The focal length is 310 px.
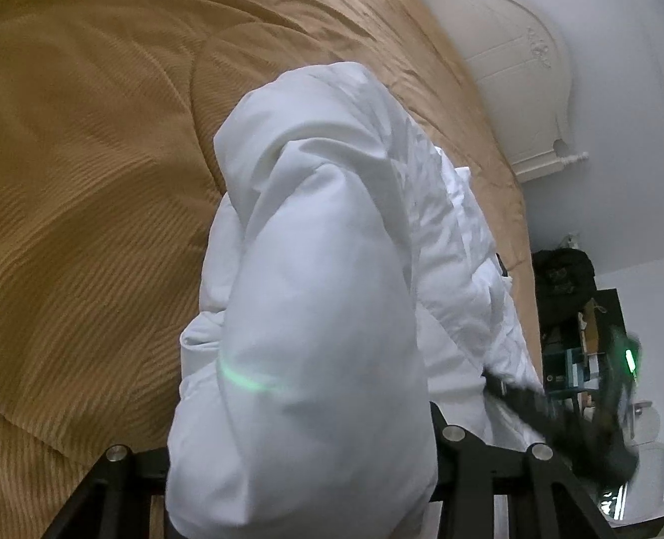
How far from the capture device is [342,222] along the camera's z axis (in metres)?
0.08

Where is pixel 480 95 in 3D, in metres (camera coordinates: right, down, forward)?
(0.771, -0.927, 1.280)

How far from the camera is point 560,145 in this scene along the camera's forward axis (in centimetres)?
129.9

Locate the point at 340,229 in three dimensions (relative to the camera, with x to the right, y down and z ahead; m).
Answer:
(0.002, -0.010, 0.077)

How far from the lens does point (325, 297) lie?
0.07 metres

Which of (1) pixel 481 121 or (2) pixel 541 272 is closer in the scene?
(1) pixel 481 121

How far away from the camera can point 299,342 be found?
63 millimetres

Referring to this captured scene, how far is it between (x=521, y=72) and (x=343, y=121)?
1.70 m

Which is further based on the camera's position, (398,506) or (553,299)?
(553,299)

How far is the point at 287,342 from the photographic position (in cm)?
6.3

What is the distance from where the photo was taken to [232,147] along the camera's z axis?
10.1 cm

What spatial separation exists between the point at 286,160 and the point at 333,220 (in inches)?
1.03

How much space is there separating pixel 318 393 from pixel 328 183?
5.5 cm

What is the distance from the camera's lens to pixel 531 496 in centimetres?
4.8

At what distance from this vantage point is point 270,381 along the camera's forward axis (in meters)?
0.06

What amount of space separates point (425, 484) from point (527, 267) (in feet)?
3.42

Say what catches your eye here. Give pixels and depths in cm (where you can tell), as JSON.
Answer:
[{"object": "black bag", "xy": [563, 279], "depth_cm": 140.5}, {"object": "white headboard", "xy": [510, 59], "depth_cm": 107.9}, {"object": "tan bed cover", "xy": [59, 209]}]

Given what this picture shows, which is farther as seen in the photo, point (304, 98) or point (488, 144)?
point (488, 144)
